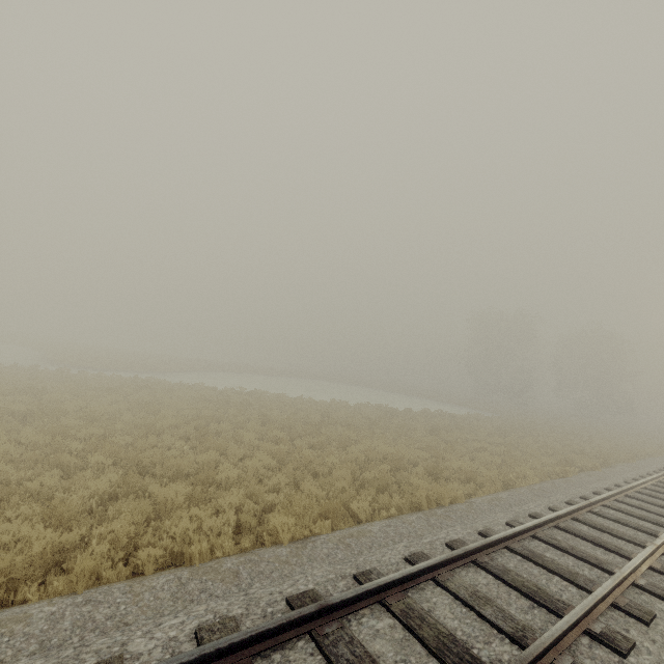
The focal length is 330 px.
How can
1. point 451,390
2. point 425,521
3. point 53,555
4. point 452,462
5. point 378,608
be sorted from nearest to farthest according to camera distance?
point 378,608, point 53,555, point 425,521, point 452,462, point 451,390

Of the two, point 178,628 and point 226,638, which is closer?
point 226,638

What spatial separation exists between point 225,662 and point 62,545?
3462 mm

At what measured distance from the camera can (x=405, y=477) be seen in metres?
10.4

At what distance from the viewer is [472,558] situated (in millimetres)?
5523

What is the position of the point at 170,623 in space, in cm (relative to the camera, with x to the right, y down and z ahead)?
(-175, 316, 361)

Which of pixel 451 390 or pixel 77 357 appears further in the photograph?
pixel 451 390

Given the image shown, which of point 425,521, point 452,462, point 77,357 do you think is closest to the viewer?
point 425,521

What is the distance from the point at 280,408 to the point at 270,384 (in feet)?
62.2

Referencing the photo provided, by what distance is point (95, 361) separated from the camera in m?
31.2

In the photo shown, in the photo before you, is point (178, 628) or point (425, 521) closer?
point (178, 628)

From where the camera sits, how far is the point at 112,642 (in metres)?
3.29

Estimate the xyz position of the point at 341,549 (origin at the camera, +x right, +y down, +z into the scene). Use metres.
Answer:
(0.17, 3.72, 5.68)

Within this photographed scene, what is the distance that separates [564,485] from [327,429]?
915 cm

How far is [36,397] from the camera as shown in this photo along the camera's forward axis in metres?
13.9

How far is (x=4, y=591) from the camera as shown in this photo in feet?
14.3

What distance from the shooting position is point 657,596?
17.3 ft

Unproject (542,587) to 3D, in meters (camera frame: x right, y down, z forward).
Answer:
(3.18, 3.87, 5.02)

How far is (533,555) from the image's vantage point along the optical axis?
5.94m

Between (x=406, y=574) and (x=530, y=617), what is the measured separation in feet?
5.55

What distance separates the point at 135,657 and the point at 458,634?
351cm

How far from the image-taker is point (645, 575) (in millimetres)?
5918
